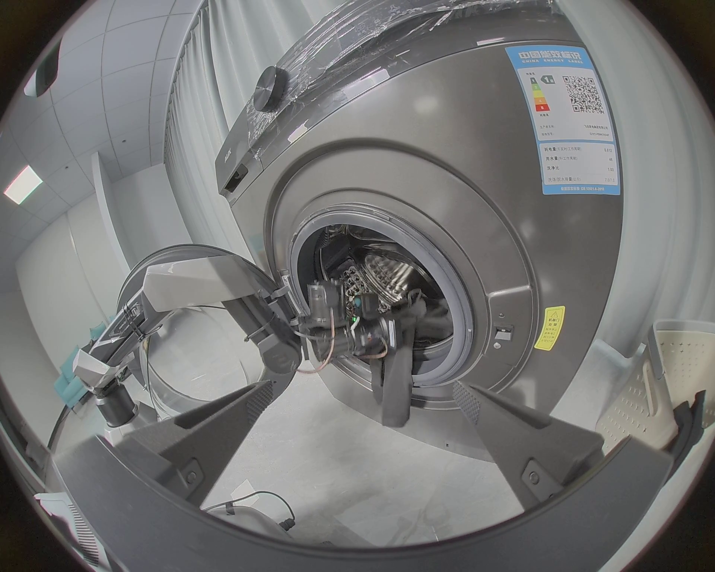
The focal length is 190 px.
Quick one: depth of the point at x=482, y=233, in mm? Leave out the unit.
143

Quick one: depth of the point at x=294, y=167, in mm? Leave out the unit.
218

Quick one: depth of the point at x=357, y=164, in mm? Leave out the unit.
175

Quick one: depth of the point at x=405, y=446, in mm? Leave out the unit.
450

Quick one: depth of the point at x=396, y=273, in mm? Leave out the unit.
609

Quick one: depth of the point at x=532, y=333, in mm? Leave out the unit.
148

